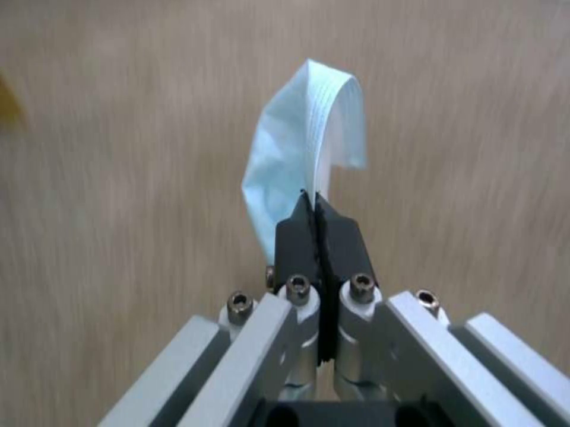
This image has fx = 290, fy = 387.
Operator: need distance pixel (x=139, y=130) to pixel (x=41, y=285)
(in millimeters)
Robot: Approximately 176 mm
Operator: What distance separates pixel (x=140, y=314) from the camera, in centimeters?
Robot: Approximately 21.1 cm
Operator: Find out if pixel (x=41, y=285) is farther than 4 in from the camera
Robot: Yes
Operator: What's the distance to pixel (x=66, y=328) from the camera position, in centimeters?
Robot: Approximately 20.8 cm
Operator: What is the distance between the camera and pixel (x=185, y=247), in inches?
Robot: Approximately 9.6 in
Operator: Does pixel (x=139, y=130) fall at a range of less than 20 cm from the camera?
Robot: No
